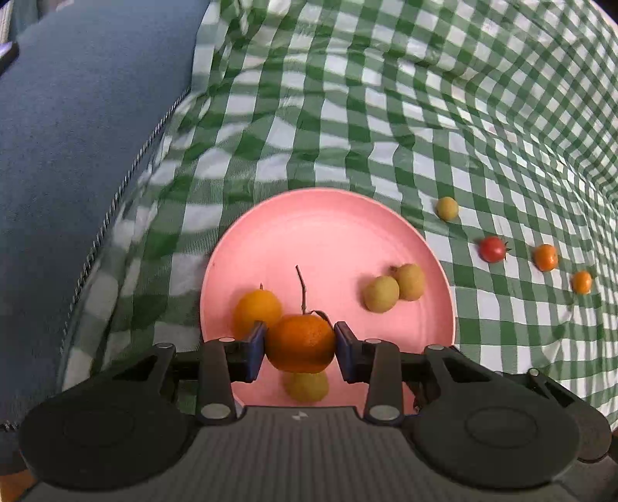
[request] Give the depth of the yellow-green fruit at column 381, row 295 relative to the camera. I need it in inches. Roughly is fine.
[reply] About 9 inches.
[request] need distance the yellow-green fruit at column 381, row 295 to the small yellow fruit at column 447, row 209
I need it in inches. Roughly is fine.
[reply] About 6 inches.
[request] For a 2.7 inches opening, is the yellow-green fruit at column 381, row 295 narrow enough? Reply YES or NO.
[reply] YES.
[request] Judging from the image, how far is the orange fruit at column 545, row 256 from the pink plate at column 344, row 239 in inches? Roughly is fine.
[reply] About 12 inches.
